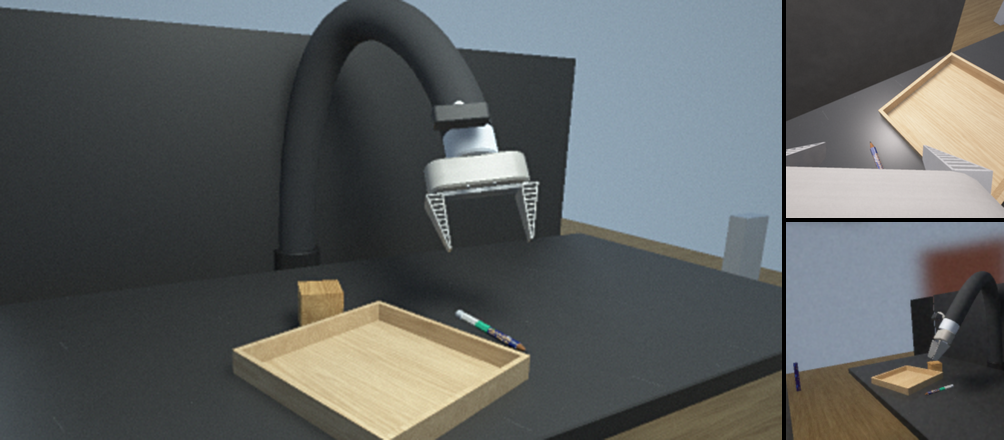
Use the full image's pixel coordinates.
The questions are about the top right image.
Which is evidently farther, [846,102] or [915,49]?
[915,49]

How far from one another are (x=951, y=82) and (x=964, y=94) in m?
0.043

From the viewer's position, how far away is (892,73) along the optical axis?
846 mm

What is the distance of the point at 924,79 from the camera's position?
32.2 centimetres

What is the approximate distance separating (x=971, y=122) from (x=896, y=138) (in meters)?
0.154

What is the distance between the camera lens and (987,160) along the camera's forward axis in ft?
0.795

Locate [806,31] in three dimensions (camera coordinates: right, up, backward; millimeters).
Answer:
(-315, 276, -494)

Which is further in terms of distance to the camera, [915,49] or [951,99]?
[915,49]

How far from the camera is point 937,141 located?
0.267 meters

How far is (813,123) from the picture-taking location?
319mm

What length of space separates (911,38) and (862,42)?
250mm

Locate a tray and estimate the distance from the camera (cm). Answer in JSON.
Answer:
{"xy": [954, 115], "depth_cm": 28.8}

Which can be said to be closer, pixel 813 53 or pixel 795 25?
pixel 795 25

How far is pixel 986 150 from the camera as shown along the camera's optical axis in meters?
0.250

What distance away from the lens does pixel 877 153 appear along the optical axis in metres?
0.265

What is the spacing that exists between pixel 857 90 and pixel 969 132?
69.5cm

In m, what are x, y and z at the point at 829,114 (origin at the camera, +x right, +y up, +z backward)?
(-0.155, -0.014, -0.326)

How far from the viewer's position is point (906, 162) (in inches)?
10.14
